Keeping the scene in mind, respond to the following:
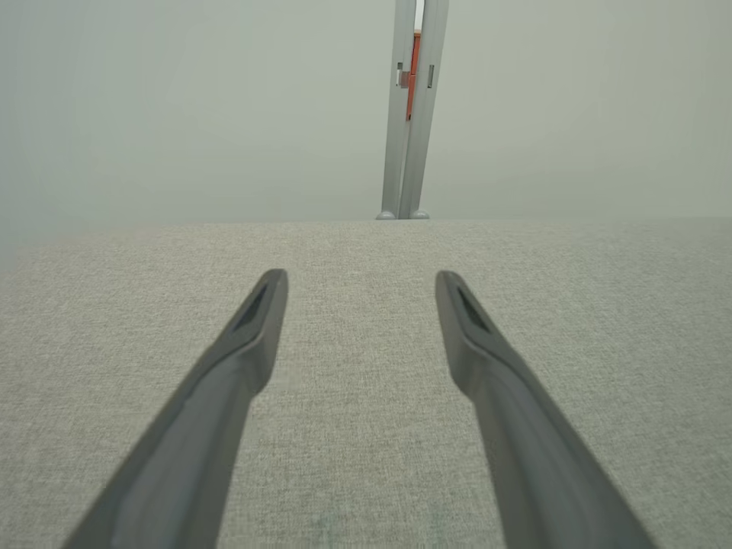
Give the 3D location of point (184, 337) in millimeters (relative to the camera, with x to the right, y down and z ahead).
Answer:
(-120, 42, 242)

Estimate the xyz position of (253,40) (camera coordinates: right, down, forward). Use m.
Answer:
(-0.171, -0.357, 0.542)

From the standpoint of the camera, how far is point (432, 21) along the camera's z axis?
566 millimetres

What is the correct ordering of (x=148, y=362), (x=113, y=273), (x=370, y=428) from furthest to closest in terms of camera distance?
(x=113, y=273), (x=148, y=362), (x=370, y=428)

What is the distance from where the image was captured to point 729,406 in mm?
219

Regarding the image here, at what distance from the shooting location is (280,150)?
642mm

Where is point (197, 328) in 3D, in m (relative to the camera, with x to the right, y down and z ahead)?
(-0.115, 0.037, 0.250)

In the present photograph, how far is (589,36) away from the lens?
607mm

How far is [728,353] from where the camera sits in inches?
10.03

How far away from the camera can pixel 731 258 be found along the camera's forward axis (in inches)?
15.01

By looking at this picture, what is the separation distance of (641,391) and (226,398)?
25.1cm

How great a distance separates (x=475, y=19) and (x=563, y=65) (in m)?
0.180

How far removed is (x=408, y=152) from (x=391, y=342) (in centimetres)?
51.3

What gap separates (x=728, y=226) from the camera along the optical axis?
462 mm

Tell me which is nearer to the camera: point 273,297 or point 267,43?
point 273,297

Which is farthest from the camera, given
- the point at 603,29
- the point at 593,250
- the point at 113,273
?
the point at 603,29

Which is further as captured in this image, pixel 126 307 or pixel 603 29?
pixel 603 29

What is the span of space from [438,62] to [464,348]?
639 mm

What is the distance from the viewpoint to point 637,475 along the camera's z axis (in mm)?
184

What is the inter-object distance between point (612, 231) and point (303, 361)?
0.386 meters

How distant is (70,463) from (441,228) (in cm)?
34.7

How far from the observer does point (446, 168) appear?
70.7 centimetres

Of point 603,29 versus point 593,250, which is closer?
point 593,250
